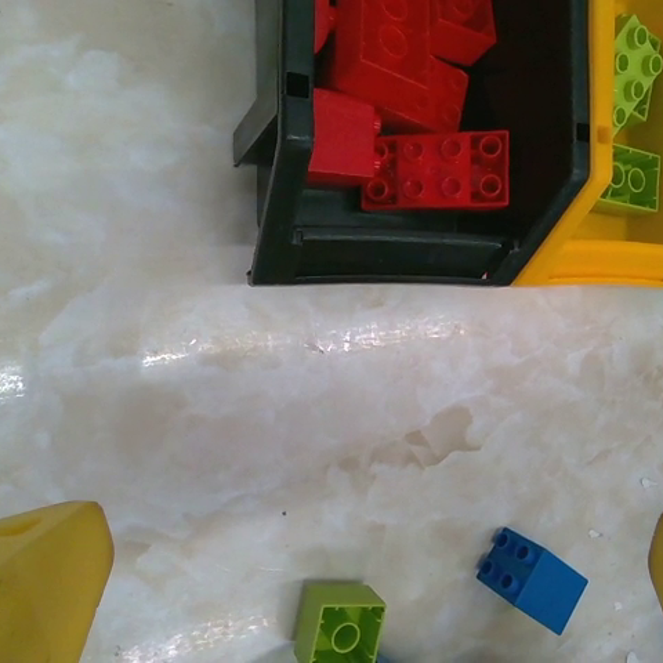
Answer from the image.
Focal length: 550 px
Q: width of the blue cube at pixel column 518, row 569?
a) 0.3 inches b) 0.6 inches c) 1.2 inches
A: c
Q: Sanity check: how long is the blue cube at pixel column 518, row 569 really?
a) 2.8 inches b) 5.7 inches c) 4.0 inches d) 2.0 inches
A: d
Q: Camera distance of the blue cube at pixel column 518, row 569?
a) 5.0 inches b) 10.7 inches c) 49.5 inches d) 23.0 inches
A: b
